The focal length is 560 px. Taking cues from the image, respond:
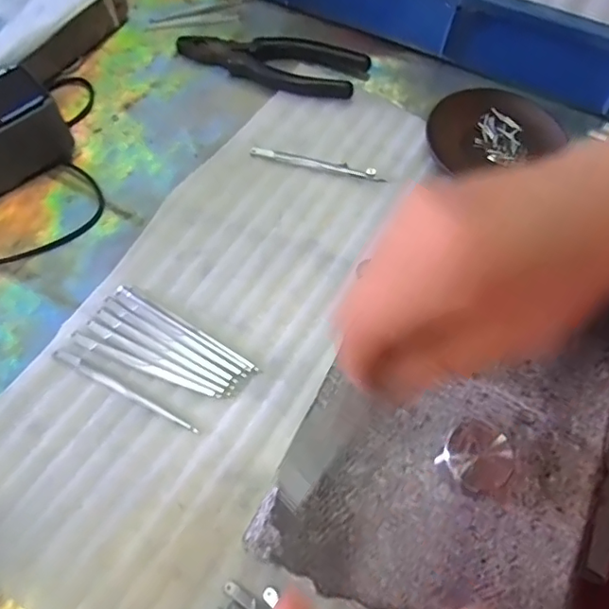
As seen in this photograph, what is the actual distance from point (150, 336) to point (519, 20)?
36.8cm

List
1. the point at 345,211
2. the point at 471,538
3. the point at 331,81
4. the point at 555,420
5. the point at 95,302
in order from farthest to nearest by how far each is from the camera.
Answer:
the point at 331,81 → the point at 345,211 → the point at 95,302 → the point at 555,420 → the point at 471,538

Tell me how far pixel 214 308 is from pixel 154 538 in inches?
5.84

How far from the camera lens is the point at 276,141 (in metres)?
0.456

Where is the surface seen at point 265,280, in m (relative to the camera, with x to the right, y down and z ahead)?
(-0.028, -0.017, 0.395)

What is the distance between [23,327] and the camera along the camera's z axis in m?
0.374

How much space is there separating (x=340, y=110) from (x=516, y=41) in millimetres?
150

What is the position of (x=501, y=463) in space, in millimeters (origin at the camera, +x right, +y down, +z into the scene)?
(94, 76, 266)

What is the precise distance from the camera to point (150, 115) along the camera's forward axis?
0.466 m

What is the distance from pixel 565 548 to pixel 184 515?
202mm

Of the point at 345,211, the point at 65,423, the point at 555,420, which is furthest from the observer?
the point at 345,211

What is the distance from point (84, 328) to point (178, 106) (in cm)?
21.6

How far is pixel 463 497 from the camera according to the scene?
0.284m

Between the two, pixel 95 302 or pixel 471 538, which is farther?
pixel 95 302

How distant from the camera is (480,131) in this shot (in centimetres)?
47.1

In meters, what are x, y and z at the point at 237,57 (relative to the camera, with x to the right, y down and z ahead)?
(-0.058, -0.214, 0.482)

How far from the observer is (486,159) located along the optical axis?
0.457 metres

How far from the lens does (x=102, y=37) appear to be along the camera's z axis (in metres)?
0.495

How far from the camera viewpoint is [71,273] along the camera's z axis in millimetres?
391

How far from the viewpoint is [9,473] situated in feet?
1.048

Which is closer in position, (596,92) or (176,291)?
(176,291)

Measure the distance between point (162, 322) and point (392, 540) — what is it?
0.200 metres

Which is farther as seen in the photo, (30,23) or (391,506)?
(30,23)
